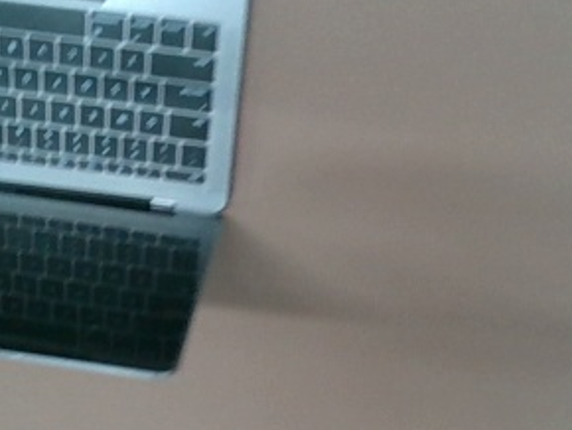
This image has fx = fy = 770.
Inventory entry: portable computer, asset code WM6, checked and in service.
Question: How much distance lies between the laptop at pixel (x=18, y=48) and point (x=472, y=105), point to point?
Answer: 28.6 cm.

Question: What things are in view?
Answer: An open laptop and the tan-brown surface it rests on are in view.

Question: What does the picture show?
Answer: A slightly blurry view from above shows part of an open silver laptop with dark keys on a plain brownish surface.

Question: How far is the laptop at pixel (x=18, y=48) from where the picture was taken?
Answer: 47.5 cm.

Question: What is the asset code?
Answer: WM6

